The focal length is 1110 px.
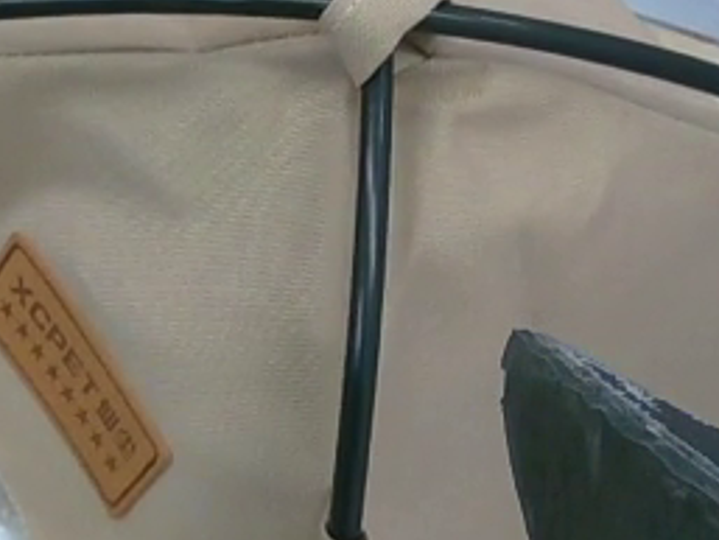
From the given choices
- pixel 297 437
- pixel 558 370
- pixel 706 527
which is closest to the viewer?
pixel 706 527

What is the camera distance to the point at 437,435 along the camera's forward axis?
9.12 inches

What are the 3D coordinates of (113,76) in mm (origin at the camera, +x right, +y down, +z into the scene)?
(-50, -40, 220)

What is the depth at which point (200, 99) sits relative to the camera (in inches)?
8.67

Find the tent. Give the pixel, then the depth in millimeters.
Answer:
(219, 186), 223 millimeters

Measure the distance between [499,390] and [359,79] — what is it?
7.7 cm

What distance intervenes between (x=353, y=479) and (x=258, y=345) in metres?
0.037

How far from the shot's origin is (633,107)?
0.230 metres

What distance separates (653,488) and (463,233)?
0.118 meters

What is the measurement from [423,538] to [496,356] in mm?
42

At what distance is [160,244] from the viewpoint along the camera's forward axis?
0.750ft

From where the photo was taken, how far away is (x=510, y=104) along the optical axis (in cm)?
21.9

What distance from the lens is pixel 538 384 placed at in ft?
0.454

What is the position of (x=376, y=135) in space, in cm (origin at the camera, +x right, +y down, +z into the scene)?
(0.3, -2.5, 20.3)

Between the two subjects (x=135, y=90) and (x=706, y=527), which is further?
(x=135, y=90)

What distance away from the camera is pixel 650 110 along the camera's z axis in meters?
0.232

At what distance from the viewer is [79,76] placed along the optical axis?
0.220 m

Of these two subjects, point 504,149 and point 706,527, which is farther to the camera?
point 504,149
